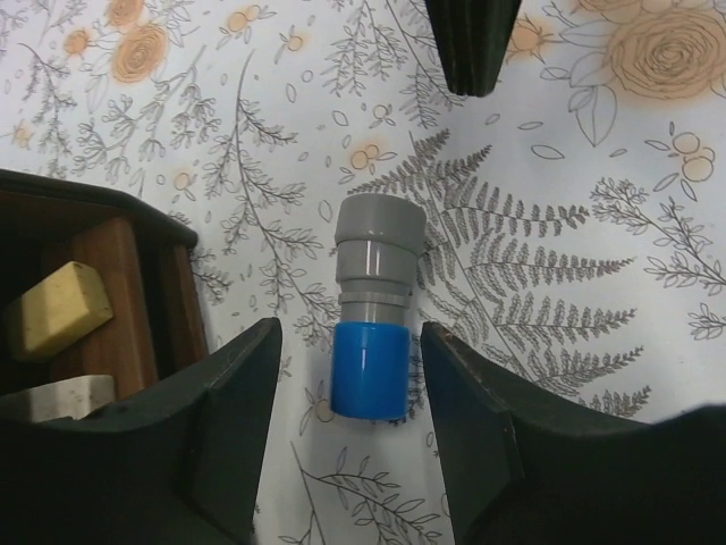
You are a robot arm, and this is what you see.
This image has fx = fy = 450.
What does the blue cylinder at (x=369, y=380) measure across? No need to be exact. Answer: 25 mm
Checking: how far is the tan eraser block at (x=59, y=311) from my camera right now? No need to be exact. Answer: 150 mm
